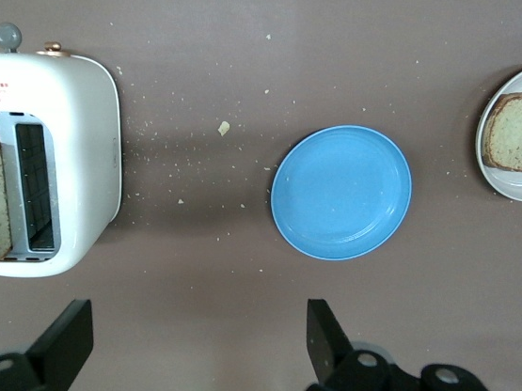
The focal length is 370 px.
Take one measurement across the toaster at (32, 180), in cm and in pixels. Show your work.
Real size ≈ 21.5 cm
Edges: (23, 54), (39, 275)
Size in pixels = √((39 - 23)² + (275 - 54)²) = 222 px
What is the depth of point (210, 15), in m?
0.463
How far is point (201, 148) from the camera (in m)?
0.507
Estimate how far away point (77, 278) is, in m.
0.553
